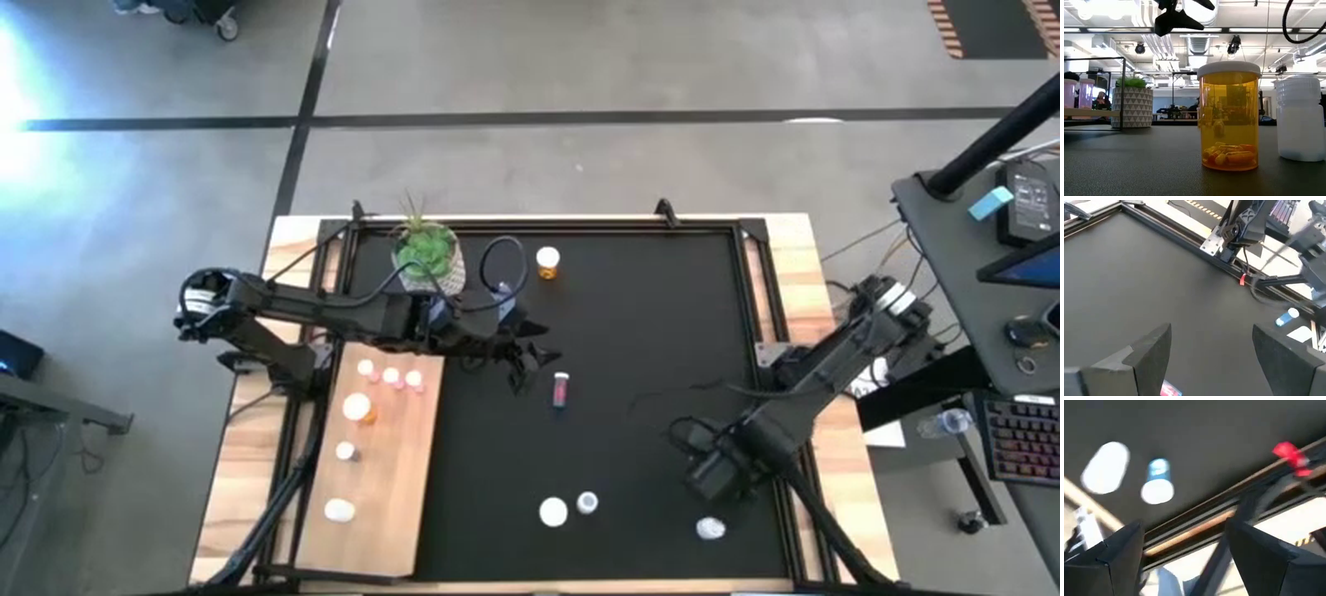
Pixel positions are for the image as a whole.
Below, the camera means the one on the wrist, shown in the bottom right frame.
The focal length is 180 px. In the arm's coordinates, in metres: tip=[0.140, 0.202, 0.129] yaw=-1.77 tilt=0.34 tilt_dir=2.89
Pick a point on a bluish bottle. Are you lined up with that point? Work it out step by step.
Bluish bottle: pixel (1157, 482)
Where the gripper would land: (1183, 442)
Offset right in the picture ≈ -0.026 m
Offset up in the picture ≈ -0.017 m
Picture right, in the arm's axes = (cos(yaw), sin(yaw)) = (cos(-1.77), sin(-1.77)) = (-0.198, -0.980)
Picture up, in the arm's axes = (-sin(yaw), cos(yaw)) = (0.980, -0.198)
Move = offset right * picture right + offset up * picture up = -0.026 * (-0.198, -0.980) + (-0.017) * (0.980, -0.198) = (-0.012, 0.029) m
Goal = tip + move = (0.140, 0.202) + (-0.012, 0.029) = (0.128, 0.231) m
Length of the move = sqrt((-0.012)^2 + 0.029^2) = 0.031 m
Lined up (within 0.02 m)? 0.031 >= 0.02, so no
